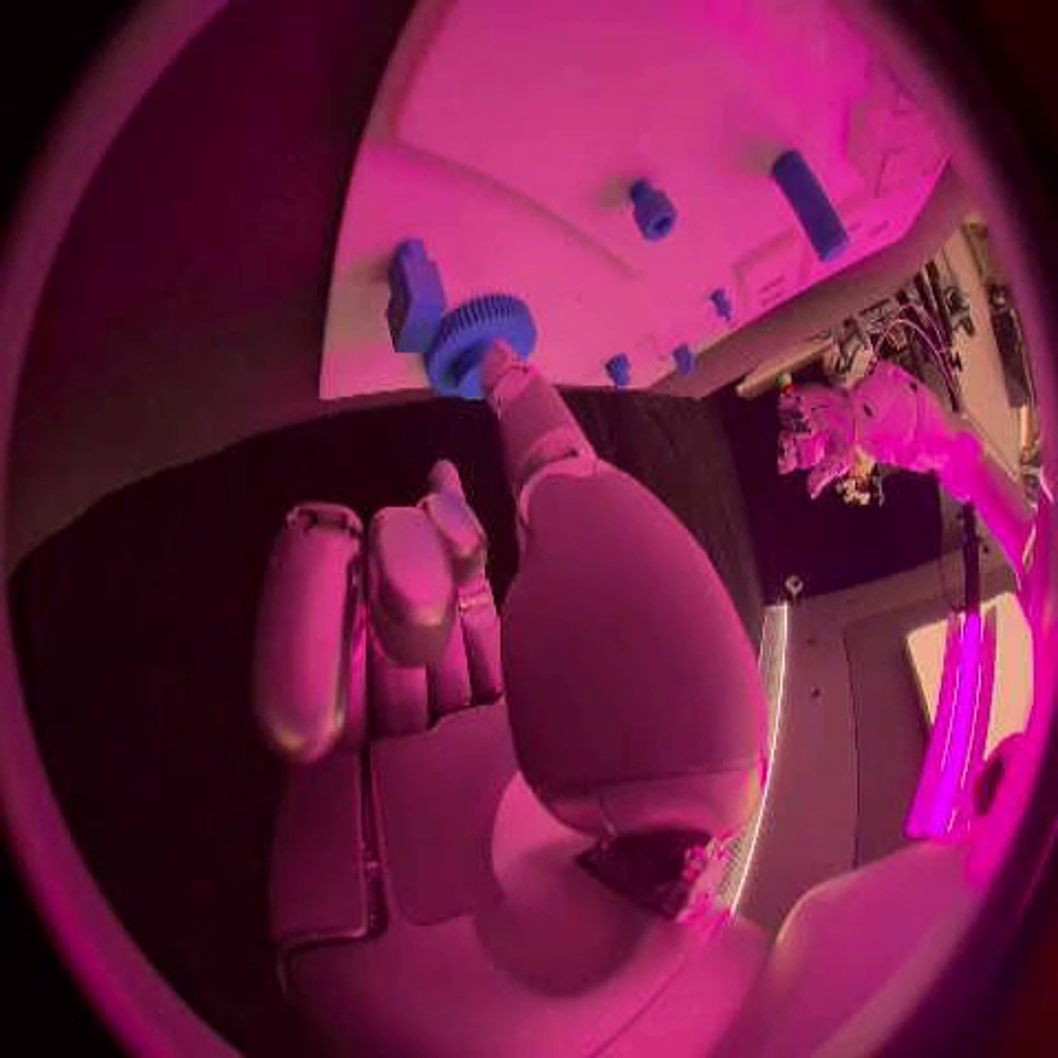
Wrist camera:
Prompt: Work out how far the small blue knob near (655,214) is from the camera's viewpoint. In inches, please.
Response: 2.8 inches

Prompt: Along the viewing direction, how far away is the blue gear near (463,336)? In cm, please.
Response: 12.6 centimetres

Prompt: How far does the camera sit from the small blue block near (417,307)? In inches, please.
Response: 3.2 inches

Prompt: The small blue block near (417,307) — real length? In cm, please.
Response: 3.2 centimetres

